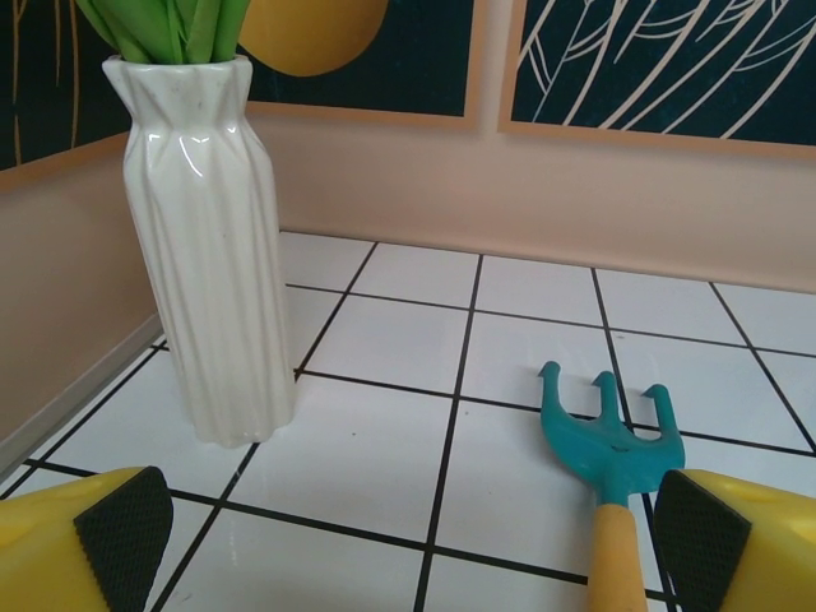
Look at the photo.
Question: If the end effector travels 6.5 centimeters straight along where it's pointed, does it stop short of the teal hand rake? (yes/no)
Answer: yes

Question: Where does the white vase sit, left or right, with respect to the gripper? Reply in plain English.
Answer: Looks like left.

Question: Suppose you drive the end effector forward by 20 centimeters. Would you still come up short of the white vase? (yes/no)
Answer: no

